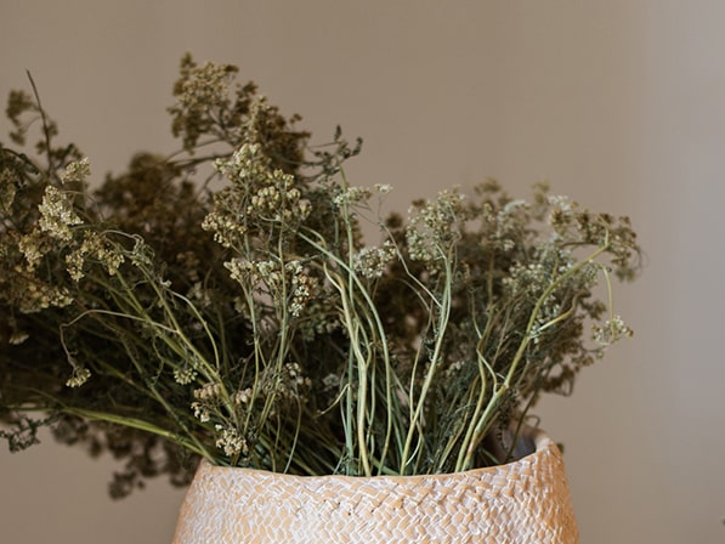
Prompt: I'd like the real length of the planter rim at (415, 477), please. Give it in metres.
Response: around 0.220 metres

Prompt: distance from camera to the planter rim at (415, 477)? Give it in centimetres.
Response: around 103.2 centimetres

